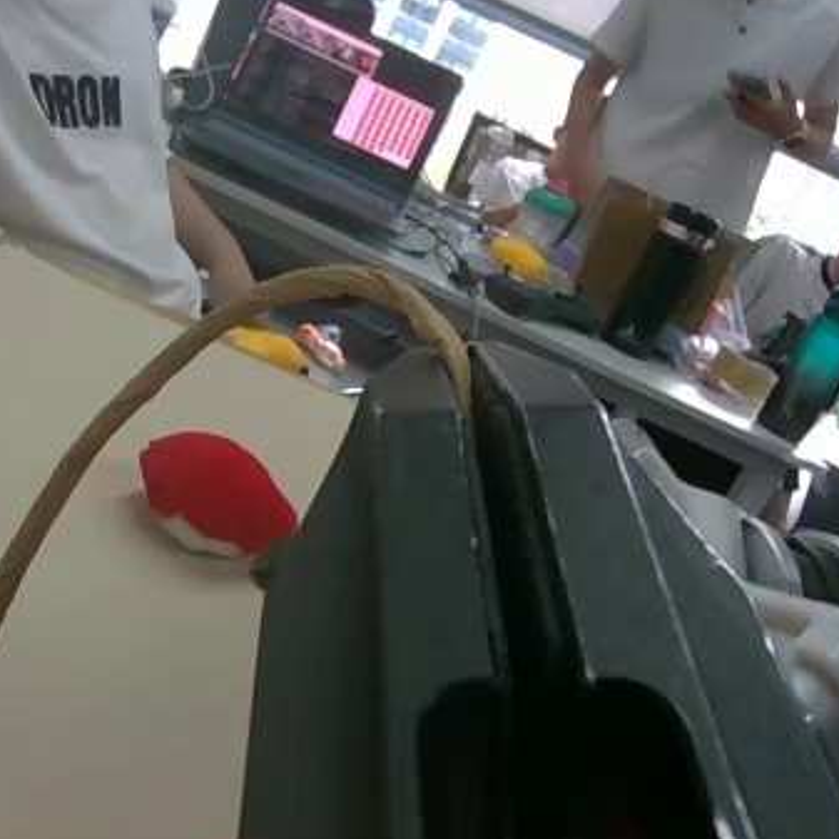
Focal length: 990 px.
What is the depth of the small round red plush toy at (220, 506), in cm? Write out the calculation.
Physical size ≈ 6.6 cm
Opposite edges: (173, 437), (253, 554)
Apparent size = √((253 − 173)² + (554 − 437)²) = 142 px
Depth = focal length × physical size / apparent size = 990 × 6.6 / 142 = 46.0 cm
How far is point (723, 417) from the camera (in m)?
1.192
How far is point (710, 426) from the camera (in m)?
1.184
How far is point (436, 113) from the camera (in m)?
1.408
